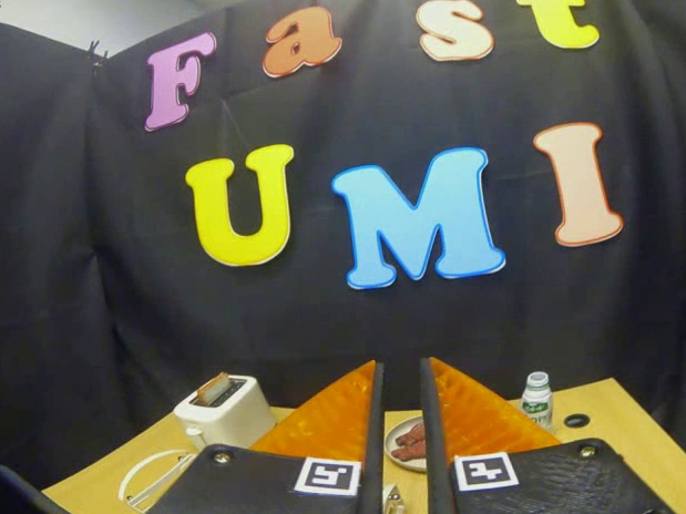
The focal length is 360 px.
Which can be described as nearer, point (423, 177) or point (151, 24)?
point (423, 177)

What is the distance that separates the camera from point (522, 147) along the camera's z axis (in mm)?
703

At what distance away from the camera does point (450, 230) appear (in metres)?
0.76

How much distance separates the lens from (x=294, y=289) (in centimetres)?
84.0

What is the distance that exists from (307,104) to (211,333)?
70.9 cm

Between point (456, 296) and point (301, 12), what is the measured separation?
0.96 meters

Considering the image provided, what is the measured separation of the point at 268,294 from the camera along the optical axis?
85.5 cm

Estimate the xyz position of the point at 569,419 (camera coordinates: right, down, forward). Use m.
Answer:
(0.430, 0.397, 0.560)

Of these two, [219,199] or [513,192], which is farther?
[219,199]

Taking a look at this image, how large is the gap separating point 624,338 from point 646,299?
4.86 inches

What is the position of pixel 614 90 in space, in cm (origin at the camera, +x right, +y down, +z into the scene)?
(65.7, -46.4, 61.6)

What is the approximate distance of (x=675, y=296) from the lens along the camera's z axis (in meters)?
0.62

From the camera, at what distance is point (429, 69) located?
737mm

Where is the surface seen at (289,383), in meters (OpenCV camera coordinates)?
(-0.143, 0.367, 0.864)

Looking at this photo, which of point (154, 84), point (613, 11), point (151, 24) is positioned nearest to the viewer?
point (613, 11)

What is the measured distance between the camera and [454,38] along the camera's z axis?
715mm

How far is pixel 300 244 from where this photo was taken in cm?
83.0

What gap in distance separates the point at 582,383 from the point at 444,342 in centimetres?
38.3

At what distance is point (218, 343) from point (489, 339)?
669 millimetres

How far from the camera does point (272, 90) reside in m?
0.83

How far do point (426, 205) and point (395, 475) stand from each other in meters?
0.64

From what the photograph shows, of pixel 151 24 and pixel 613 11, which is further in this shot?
pixel 151 24

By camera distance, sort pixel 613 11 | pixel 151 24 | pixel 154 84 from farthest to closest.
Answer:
1. pixel 151 24
2. pixel 154 84
3. pixel 613 11
